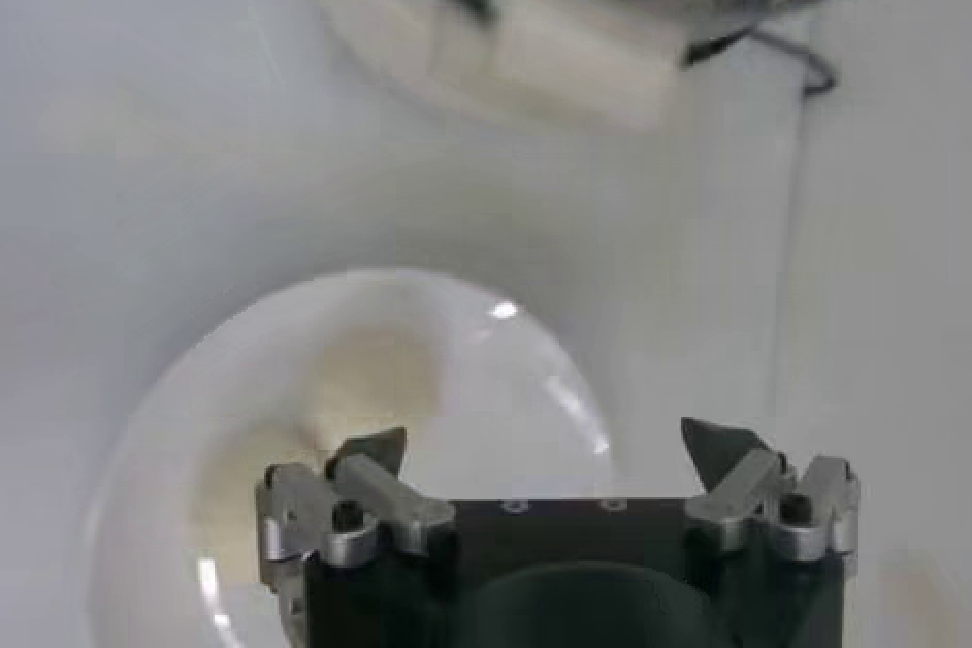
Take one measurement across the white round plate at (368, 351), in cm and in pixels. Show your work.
Real span ≈ 27.8 cm
Opposite edges: (90, 557), (554, 341)
Apparent span = √((554 - 90)² + (557 - 341)²) = 512 px
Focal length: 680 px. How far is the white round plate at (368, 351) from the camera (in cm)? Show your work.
Distance = focal length × real span / apparent span = 680 × 27.8 / 512 = 36.9 cm
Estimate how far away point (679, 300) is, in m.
0.511
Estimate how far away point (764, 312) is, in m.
0.543
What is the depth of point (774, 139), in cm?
55.3
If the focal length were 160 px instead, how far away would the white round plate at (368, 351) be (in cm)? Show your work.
Distance = focal length × real span / apparent span = 160 × 27.8 / 512 = 8.7 cm
